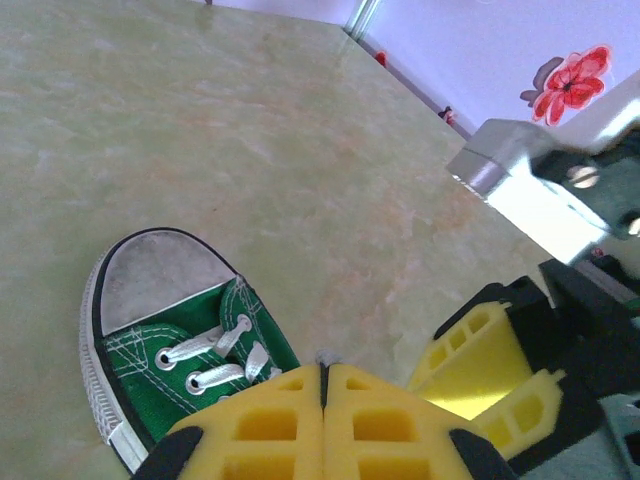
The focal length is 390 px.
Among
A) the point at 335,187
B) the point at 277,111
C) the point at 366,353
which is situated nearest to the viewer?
the point at 366,353

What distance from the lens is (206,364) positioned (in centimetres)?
17.4

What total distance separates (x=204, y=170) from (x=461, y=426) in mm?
288

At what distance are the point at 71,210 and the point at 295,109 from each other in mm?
273

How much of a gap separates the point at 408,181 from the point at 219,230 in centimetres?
25.1

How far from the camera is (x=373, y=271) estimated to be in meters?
0.324

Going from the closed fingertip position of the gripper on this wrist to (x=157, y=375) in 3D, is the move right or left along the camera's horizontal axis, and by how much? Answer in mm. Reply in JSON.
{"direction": "left", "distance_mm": 72}

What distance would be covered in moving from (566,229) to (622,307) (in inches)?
1.62

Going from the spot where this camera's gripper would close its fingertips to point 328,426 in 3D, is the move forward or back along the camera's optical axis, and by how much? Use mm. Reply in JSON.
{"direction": "back", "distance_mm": 31}

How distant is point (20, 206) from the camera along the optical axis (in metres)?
0.225

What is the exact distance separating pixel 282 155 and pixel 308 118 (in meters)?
0.093

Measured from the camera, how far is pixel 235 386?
17.0 cm

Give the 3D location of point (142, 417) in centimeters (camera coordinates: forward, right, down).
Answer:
(16.0, -7.3, 7.3)

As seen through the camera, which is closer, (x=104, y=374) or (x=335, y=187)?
(x=104, y=374)

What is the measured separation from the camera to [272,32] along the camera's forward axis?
56.1 cm

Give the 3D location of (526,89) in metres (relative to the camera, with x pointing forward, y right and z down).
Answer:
(0.603, 0.320, -0.233)

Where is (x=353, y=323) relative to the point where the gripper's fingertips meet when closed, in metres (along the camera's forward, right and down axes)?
(0.183, 0.023, 0.029)

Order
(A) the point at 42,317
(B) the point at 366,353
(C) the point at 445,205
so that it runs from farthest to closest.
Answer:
(C) the point at 445,205 → (B) the point at 366,353 → (A) the point at 42,317

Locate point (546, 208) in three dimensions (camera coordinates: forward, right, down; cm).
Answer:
(9.8, 5.7, -0.8)

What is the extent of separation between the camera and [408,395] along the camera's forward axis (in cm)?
7.4

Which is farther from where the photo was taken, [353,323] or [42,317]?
[353,323]

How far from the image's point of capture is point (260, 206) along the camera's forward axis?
12.37 inches

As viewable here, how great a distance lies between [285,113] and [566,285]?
1.148 ft

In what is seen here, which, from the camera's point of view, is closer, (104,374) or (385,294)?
(104,374)

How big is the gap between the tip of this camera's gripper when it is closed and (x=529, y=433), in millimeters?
63

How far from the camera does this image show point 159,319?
0.583 feet

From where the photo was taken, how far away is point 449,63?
2.191ft
